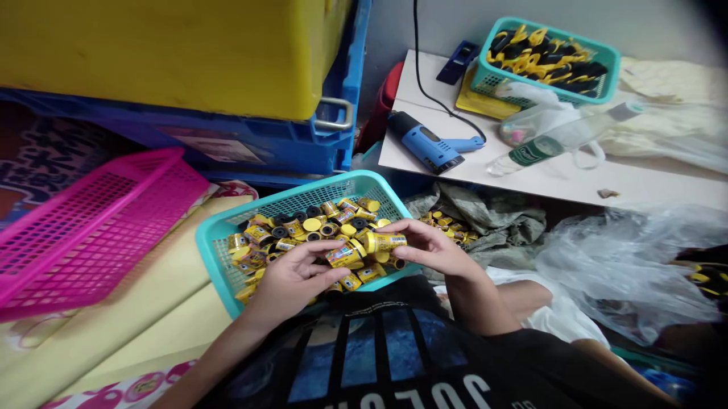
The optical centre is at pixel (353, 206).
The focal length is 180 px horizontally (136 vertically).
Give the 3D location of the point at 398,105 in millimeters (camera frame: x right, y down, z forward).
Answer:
(133, -393, 524)

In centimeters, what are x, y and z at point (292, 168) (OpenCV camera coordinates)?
(-13.7, -11.2, 40.1)

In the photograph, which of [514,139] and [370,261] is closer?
[370,261]

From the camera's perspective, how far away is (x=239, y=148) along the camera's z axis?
304 mm

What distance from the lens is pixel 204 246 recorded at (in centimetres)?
30.1

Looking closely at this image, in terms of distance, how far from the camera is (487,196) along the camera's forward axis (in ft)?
2.456

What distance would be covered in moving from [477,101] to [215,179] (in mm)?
749

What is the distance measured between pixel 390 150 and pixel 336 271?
0.406 m

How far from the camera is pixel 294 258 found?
190 mm

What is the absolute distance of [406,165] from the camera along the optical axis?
0.450 m

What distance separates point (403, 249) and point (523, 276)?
652 mm

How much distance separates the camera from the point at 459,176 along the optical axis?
0.462 metres

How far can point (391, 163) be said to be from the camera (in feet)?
1.473

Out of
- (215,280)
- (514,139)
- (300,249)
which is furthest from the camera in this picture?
(514,139)

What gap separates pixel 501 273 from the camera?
22.51 inches

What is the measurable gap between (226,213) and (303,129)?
24.1 cm

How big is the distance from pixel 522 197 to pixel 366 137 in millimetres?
799

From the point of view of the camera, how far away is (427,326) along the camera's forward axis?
17.5 centimetres

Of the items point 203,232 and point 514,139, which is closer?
point 203,232

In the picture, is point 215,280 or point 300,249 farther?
point 215,280

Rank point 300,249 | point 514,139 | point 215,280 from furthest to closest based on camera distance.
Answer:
point 514,139 → point 215,280 → point 300,249

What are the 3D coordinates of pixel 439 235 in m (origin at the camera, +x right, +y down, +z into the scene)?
(0.102, 0.046, 0.210)

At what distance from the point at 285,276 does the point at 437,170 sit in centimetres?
40.8
